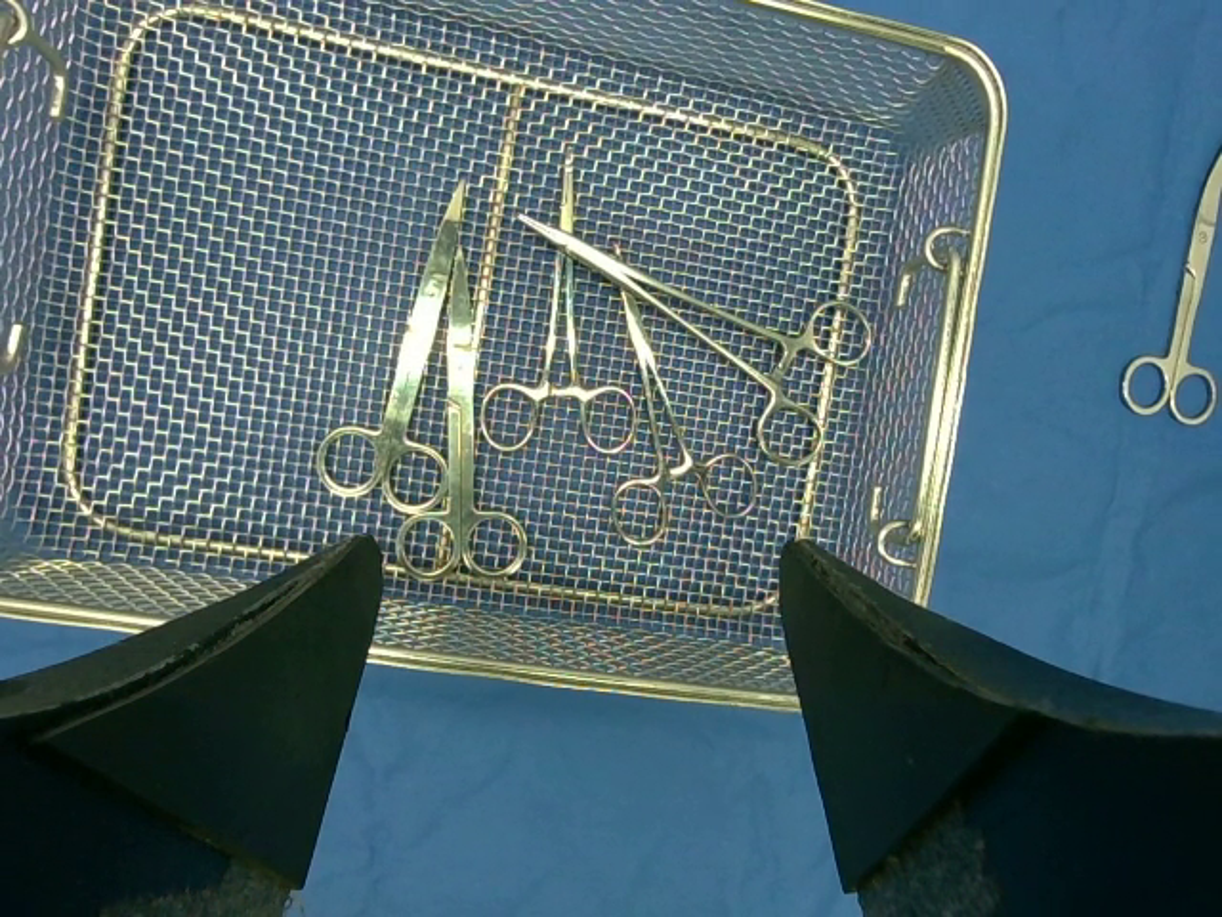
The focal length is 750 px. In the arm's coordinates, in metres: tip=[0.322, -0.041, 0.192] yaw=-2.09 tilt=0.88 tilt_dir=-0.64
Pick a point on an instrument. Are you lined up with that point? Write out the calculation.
Instrument: at (1173, 367)
Going straight down, the gripper lands at: (539, 502)
Error right in the picture ≈ 0.305 m
Error up in the picture ≈ 0.066 m
Picture right, in the arm's axes = (cos(yaw), sin(yaw)) = (cos(-2.09), sin(-2.09)) = (-0.496, -0.868)
Picture up, in the arm's axes = (-sin(yaw), cos(yaw)) = (0.868, -0.496)
Move = error right · picture right + error up · picture up = 0.305 · (-0.496, -0.868) + 0.066 · (0.868, -0.496) = (-0.094, -0.297) m
Target = tip + move = (0.322, -0.041) + (-0.094, -0.297) = (0.228, -0.338) m
Length of the move = √((-0.094)² + (-0.297)²) = 0.312 m
Lined up (within 0.02 m)? 0.312 ≥ 0.02, so no
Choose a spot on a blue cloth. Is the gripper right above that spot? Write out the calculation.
Blue cloth: at (489, 797)
Going straight down, the gripper lands at: (539, 502)
Error right in the picture ≈ -0.021 m
Error up in the picture ≈ -0.127 m
Picture right, in the arm's axes = (cos(yaw), sin(yaw)) = (cos(-2.09), sin(-2.09)) = (-0.496, -0.868)
Picture up, in the arm's axes = (-sin(yaw), cos(yaw)) = (0.868, -0.496)
Move = error right · picture right + error up · picture up = -0.021 · (-0.496, -0.868) + (-0.127) · (0.868, -0.496) = (-0.100, 0.081) m
Target = tip + move = (0.322, -0.041) + (-0.100, 0.081) = (0.222, 0.040) m
Length of the move = √((-0.100)² + 0.081²) = 0.129 m
Lined up (within 0.02 m)? 0.129 ≥ 0.02, so no
